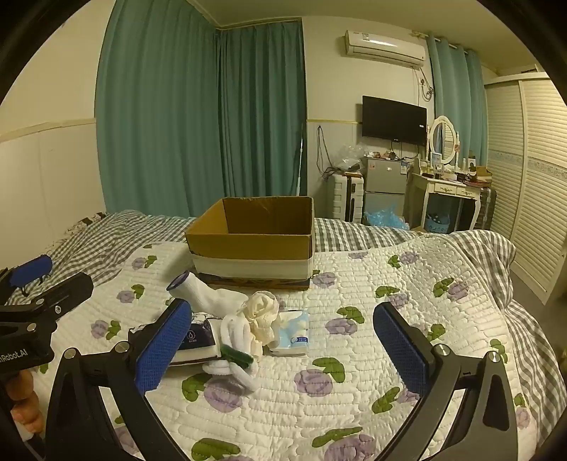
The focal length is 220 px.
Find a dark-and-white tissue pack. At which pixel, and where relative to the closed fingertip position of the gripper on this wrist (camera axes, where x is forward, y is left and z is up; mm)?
[195,340], offset (70, 93, -71)

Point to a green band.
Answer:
[233,358]

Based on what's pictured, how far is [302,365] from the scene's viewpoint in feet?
0.810

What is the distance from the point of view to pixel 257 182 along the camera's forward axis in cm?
231.1

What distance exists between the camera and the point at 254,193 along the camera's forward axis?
2.366m

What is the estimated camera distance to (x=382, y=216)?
1.533 m

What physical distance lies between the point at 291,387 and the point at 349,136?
2196mm

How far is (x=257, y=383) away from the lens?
21.6cm

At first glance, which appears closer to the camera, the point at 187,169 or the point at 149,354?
the point at 149,354

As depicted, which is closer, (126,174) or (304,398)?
(304,398)

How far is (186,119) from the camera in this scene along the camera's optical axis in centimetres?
146.0

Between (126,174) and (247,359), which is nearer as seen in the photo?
(247,359)

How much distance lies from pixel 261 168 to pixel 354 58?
5.268 feet

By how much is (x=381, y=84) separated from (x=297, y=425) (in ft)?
8.230

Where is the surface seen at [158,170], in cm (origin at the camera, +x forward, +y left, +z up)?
(124.5, 82.9, 45.5)

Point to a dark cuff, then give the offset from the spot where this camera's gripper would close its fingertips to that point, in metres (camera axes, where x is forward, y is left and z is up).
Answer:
(178, 281), offset (0.148, 0.146, -0.023)

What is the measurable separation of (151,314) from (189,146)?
64.15 inches

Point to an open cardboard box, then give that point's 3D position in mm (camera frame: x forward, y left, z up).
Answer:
(253, 241), at (339, 45, -5)

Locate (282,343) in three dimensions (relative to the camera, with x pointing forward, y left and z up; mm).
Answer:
(269, 0, -140)

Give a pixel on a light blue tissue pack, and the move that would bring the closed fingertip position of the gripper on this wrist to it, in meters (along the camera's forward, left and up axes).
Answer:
(293, 333), offset (0.152, -0.014, -0.095)

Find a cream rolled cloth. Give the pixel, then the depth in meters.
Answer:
[262, 315], 0.260 meters

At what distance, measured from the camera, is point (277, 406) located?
19.3 centimetres

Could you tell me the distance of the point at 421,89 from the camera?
1578 millimetres
